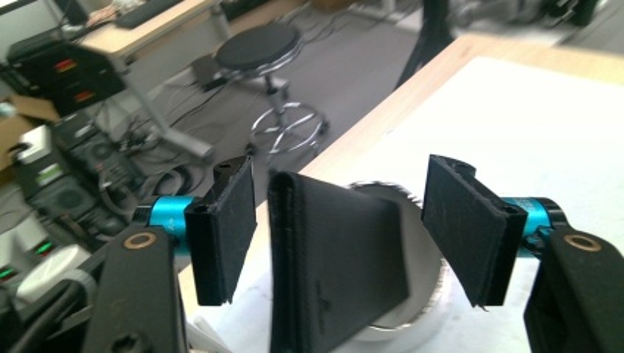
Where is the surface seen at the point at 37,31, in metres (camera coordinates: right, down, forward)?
(-1.892, -0.998, 2.193)

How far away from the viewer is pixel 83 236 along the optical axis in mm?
1292

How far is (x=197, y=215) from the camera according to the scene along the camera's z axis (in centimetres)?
7.5

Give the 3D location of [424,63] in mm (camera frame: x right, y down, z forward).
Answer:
(522, -512, 1456)

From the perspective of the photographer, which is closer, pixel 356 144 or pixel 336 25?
pixel 356 144

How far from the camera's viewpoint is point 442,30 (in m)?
1.349

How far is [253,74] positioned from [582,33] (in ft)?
5.888

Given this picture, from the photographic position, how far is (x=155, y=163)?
67.04 inches

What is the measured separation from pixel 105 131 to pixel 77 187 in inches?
13.00

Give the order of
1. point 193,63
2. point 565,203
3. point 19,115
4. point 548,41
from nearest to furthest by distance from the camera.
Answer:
point 565,203 < point 548,41 < point 19,115 < point 193,63

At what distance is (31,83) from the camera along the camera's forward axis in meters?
2.196

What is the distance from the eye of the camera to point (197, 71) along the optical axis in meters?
2.243

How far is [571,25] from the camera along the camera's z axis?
166.1cm

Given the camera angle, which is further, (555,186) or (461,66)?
(461,66)

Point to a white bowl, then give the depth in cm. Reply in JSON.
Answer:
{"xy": [411, 324], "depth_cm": 24.6}

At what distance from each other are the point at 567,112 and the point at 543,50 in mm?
191

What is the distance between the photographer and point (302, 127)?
1.549 metres

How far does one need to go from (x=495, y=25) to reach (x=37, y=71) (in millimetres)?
2943
